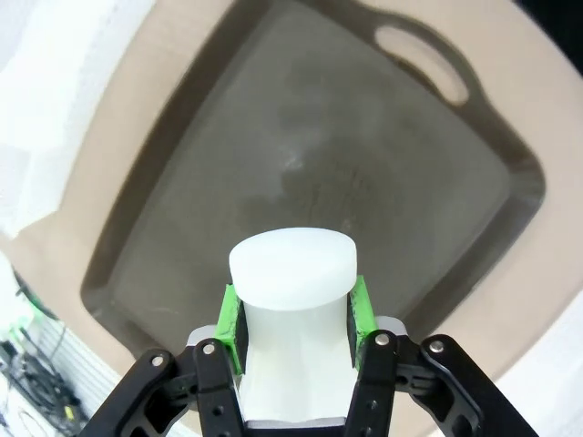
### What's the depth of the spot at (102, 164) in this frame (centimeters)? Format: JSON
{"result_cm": 28.8}

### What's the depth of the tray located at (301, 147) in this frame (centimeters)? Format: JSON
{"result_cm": 25.2}

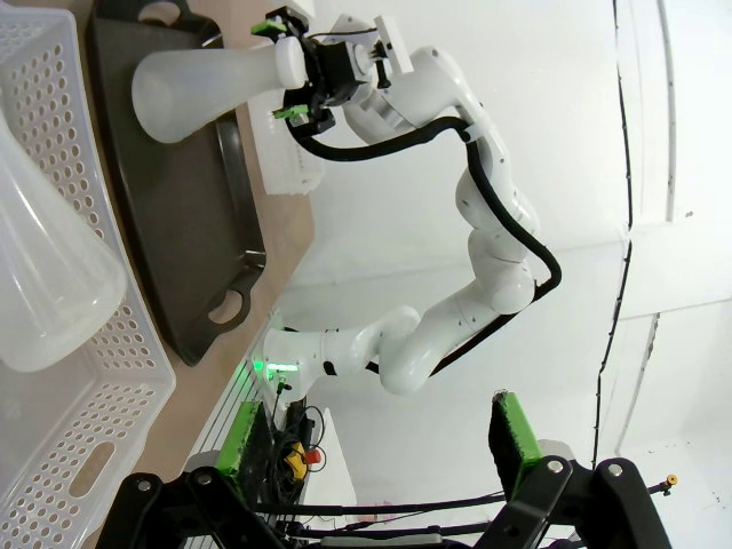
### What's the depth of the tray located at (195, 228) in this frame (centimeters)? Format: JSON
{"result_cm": 48.3}

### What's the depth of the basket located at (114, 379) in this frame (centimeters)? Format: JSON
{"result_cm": 29.3}

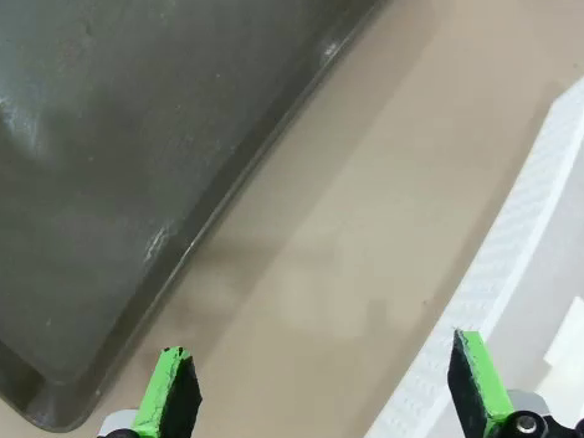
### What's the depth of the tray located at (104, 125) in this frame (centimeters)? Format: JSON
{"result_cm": 24.6}

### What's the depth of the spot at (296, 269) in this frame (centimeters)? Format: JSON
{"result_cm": 24.7}

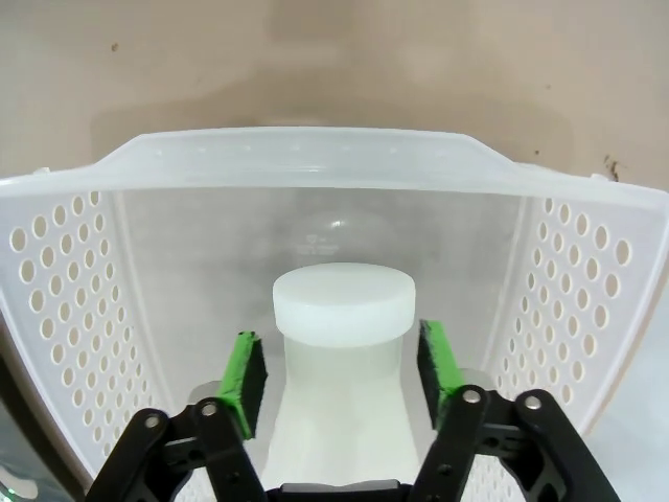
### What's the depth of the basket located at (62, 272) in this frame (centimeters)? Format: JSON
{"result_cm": 12.0}

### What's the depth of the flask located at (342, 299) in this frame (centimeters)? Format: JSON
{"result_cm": 12.1}

